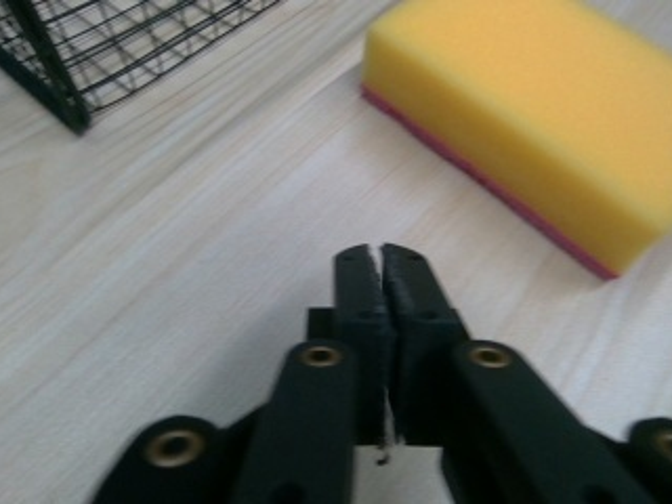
How far does pixel column 582, row 80 lie from the point of view of this shot?
=> Approx. 5.7 inches.
How much distance separates the camera from pixel column 576, row 307?
=> Approx. 5.6 inches.
From this vantage point, how far off is pixel column 586, row 164?
=> Approx. 5.1 inches.
